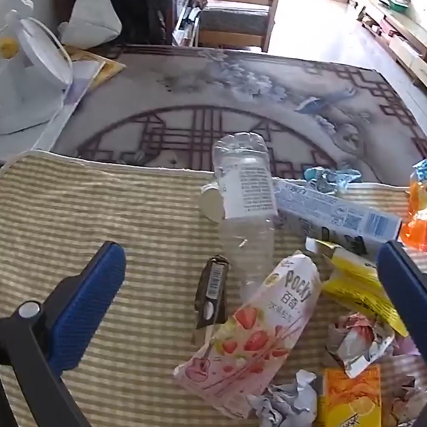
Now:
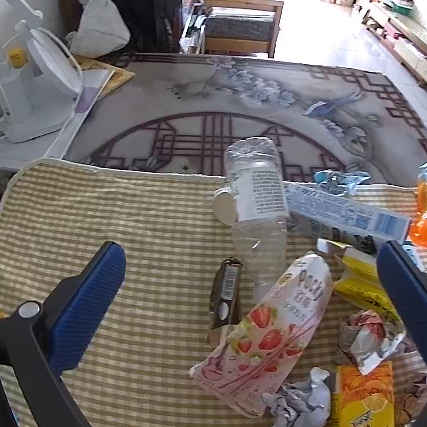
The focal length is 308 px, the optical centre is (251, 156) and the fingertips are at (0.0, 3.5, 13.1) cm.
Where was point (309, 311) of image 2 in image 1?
[296, 313]
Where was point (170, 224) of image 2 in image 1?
[156, 220]
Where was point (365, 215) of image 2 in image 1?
[356, 215]
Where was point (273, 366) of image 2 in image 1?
[259, 368]
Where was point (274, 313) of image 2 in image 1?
[260, 314]
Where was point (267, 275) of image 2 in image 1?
[254, 274]
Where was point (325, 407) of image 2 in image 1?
[311, 410]
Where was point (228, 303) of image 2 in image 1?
[213, 302]
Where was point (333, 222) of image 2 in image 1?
[323, 222]
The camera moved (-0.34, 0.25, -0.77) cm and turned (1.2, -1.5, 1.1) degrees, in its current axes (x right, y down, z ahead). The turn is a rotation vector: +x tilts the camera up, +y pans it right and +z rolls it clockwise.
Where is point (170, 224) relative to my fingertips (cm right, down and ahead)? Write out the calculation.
In image 1: (156, 220)
Lens distortion: small
Without the rotation = (156, 220) rotated by (-1.2, 1.5, -1.1) degrees = (166, 228)
Parallax in x = 166 − 170 = -4 px, too small to triangulate
Depth by eye ≈ 35.7 cm
Right of the camera ≈ -9.9 cm
Down from the camera ≈ 8.2 cm
From the fingertips = (right, down, depth) − fingertips = (-9.9, 8.2, 35.7) − (0.0, 3.5, 13.1) = (-9.9, 4.7, 22.6) cm
If I closed now, would that point be between the fingertips? no
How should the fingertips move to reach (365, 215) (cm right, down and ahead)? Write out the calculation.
In image 1: (356, 215)
Lens distortion: small
Without the rotation = (356, 215) rotated by (-1.2, 1.5, -1.1) degrees = (367, 220)
Parallax in y = 220 − 215 = 5 px, too small to triangulate
Depth by eye ≈ 30.8 cm
Right of the camera ≈ 12.2 cm
Down from the camera ≈ 6.3 cm
From the fingertips = (right, down, depth) − fingertips = (12.2, 6.3, 30.8) − (0.0, 3.5, 13.1) = (12.2, 2.8, 17.7) cm
If I closed now, would that point be between the fingertips? no
